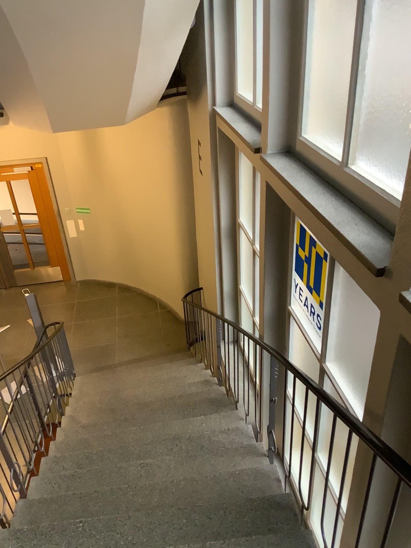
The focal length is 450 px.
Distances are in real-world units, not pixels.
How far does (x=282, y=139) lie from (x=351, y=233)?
1.20 m

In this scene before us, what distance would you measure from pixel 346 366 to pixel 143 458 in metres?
1.61

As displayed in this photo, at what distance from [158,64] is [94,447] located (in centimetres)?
304

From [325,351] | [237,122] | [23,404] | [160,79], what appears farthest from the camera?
[160,79]

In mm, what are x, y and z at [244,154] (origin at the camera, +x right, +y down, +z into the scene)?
(296, -856, 3410)

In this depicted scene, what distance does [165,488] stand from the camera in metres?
2.78

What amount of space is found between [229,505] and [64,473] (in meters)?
1.25

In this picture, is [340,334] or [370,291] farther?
[340,334]

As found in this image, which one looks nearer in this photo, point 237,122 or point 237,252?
point 237,122

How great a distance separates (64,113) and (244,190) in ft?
6.11

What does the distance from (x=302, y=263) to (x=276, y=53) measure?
1.27 metres

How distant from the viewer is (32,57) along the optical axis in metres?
3.02

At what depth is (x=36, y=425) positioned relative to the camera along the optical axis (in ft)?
11.1

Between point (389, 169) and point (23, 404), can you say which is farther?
point (23, 404)

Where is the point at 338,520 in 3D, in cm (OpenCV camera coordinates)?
(56, 105, 189)

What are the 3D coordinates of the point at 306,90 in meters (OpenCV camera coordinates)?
(0.62, -1.08, 2.75)

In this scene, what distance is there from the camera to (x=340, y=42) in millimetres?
2369

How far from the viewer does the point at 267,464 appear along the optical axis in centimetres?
294

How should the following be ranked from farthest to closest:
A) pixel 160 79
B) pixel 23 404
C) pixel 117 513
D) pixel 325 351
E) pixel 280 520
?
pixel 160 79 > pixel 23 404 > pixel 325 351 > pixel 117 513 > pixel 280 520

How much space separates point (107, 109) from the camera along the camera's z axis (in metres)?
4.25

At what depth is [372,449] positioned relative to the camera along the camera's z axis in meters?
1.54

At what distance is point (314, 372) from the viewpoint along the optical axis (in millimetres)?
3045

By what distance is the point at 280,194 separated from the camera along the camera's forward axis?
8.53 feet
